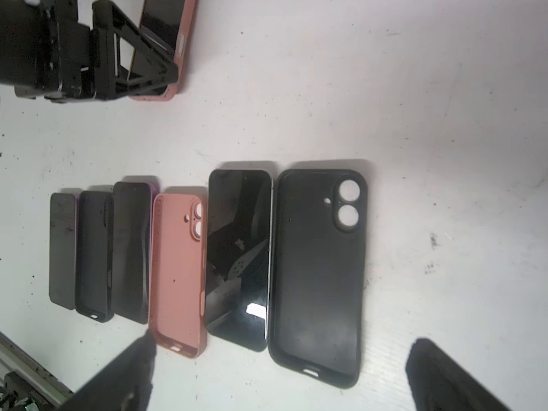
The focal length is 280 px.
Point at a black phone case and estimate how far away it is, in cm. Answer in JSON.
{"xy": [319, 251], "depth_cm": 21.8}
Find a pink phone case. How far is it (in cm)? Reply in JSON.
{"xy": [177, 304], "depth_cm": 29.0}
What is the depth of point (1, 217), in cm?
49.6
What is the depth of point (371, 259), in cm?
20.4
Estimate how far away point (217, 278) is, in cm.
25.9
